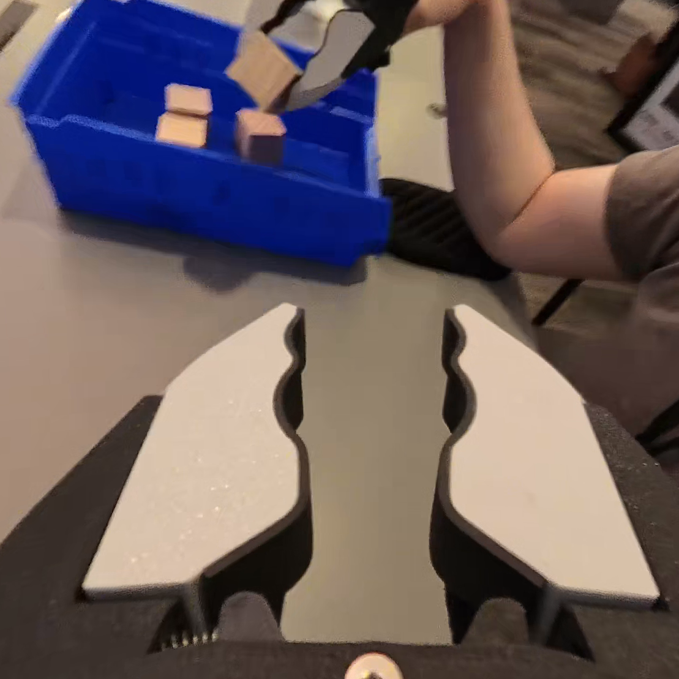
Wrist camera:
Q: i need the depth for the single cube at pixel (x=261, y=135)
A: The depth is 51.7 cm.
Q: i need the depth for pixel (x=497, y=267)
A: The depth is 54.5 cm.
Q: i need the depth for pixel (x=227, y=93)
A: The depth is 54.9 cm.
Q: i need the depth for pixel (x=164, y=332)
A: The depth is 40.4 cm.
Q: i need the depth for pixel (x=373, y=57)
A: The depth is 35.1 cm.
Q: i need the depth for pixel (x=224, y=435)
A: The depth is 8.6 cm.
